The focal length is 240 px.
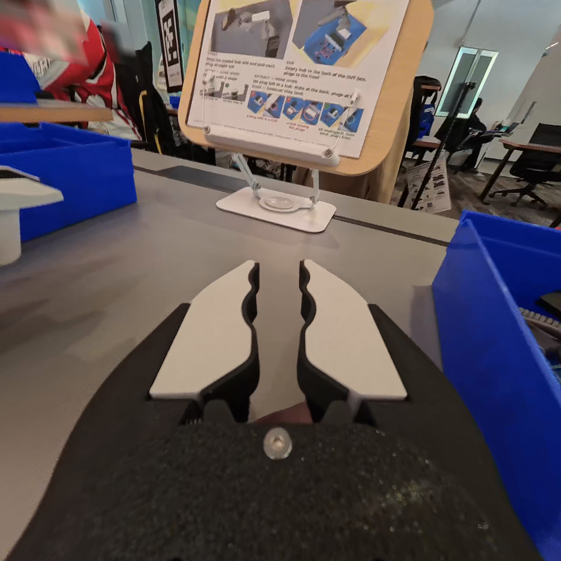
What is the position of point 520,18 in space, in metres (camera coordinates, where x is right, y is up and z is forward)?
(3.952, 4.313, 3.875)

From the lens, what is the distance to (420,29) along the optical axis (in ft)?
0.988

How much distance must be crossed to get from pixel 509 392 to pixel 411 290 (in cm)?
21.6

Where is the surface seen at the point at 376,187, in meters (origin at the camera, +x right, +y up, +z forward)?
(0.594, 0.576, 1.457)

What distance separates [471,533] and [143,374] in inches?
3.04

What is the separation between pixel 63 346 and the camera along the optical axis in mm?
201

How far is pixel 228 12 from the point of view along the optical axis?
0.354 meters

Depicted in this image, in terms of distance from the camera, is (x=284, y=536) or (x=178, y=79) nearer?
(x=284, y=536)

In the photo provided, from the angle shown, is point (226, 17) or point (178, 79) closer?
point (226, 17)

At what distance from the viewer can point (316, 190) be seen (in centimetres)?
44.0

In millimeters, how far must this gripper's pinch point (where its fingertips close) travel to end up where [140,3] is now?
7257

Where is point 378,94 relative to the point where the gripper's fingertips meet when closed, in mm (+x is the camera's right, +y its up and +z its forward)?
(132, 240, 173)

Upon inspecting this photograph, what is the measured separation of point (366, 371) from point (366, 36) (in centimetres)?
43.7

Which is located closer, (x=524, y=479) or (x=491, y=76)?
(x=524, y=479)

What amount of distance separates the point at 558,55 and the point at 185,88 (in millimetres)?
7074

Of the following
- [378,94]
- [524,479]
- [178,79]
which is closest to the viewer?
[524,479]

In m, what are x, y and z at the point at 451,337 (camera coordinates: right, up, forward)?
(0.156, -0.052, 0.215)

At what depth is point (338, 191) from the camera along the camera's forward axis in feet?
5.523

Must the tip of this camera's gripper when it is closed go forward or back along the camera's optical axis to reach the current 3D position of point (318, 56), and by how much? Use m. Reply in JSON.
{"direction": "forward", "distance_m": 0.186}

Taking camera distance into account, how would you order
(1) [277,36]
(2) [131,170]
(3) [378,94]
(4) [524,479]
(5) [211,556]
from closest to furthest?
(5) [211,556], (4) [524,479], (3) [378,94], (1) [277,36], (2) [131,170]

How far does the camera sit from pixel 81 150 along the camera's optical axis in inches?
13.06

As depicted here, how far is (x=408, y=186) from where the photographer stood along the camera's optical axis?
6.969 ft

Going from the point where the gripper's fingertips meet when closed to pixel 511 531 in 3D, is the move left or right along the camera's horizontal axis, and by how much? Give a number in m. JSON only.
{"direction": "right", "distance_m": 0.041}

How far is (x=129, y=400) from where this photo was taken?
2.38 inches

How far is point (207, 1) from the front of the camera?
362mm

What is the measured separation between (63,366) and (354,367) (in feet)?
0.759

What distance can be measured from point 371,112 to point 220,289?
352 mm
